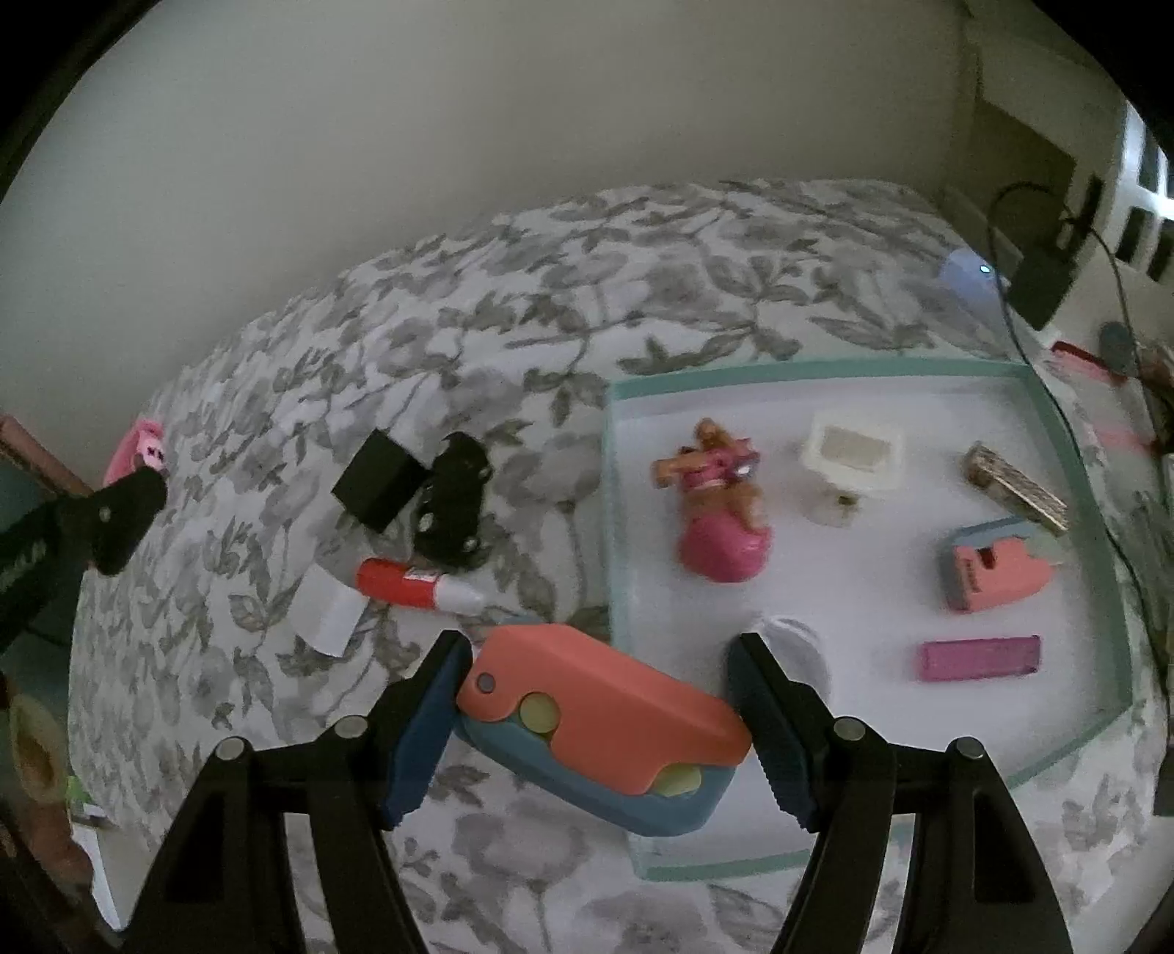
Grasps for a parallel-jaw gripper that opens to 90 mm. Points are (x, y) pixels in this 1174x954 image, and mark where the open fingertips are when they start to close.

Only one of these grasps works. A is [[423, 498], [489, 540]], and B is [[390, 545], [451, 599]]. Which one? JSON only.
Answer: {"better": "A", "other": "slips"}

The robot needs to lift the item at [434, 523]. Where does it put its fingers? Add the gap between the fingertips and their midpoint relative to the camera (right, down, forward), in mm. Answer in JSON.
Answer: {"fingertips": [[426, 573], [484, 436]], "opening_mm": 88, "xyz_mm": [-78, -9, 246]}

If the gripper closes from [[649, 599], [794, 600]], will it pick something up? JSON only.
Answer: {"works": false, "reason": "slips"}

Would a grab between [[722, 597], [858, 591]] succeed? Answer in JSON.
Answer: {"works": false, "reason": "finger_hits_object"}

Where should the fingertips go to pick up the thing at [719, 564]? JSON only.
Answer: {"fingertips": [[635, 511], [774, 501]]}

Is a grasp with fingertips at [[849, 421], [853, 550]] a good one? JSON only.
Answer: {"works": true}

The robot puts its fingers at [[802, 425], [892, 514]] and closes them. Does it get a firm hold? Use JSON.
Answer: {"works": true}

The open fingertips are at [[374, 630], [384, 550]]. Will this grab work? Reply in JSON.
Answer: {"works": true}

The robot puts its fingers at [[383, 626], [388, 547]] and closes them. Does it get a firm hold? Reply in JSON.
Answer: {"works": true}

